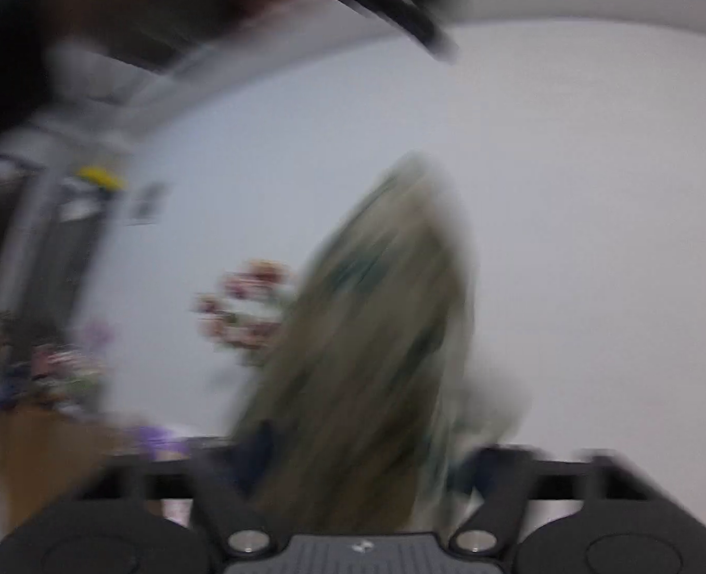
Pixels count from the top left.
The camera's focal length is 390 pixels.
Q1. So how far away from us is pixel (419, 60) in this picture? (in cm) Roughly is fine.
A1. 135 cm

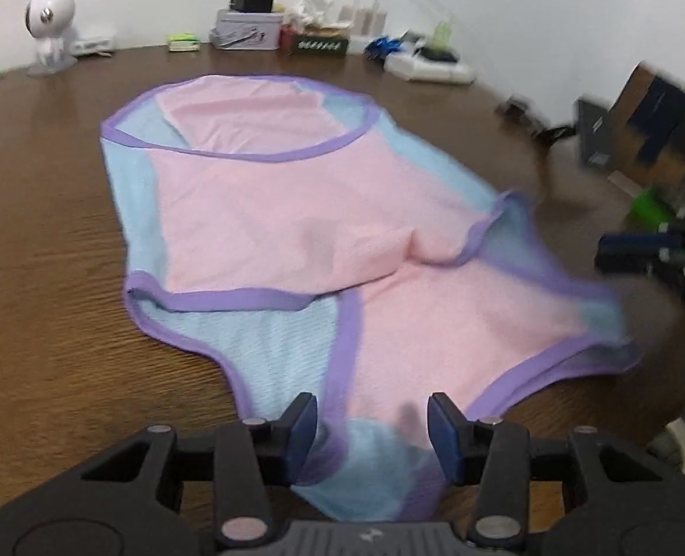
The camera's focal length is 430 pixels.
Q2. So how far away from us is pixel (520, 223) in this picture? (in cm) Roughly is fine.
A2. 33 cm

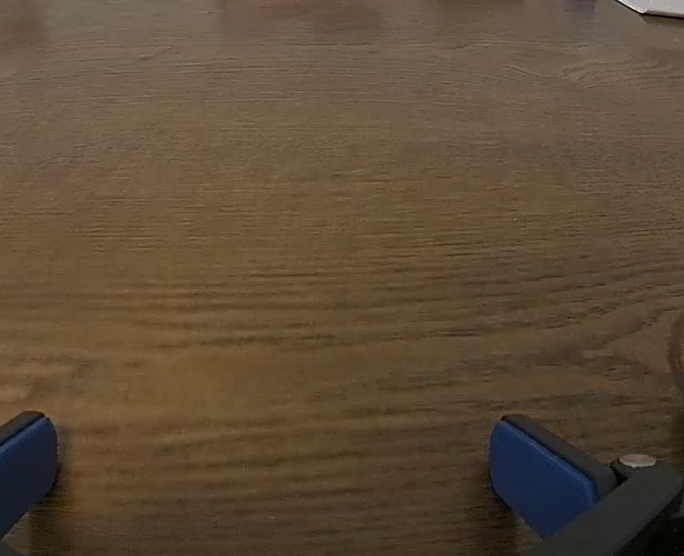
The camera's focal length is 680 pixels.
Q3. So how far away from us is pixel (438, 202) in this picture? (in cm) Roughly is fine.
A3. 24 cm

